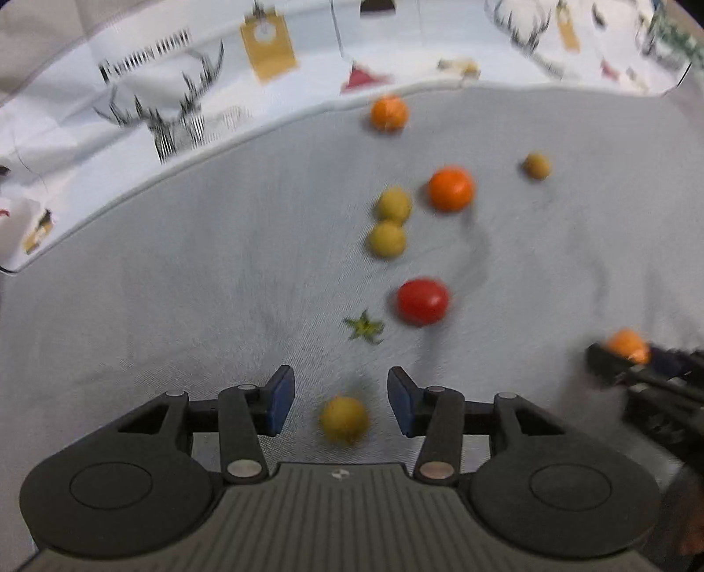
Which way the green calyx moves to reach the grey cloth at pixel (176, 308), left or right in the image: left.
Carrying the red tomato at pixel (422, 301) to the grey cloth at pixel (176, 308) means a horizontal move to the left in the frame.
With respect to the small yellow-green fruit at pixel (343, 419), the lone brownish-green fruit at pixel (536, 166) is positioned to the right in the frame.
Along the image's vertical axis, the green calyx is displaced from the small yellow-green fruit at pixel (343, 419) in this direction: up.
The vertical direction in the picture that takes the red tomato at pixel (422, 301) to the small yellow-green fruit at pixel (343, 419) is down.
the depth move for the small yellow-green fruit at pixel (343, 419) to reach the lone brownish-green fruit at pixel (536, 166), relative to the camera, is farther
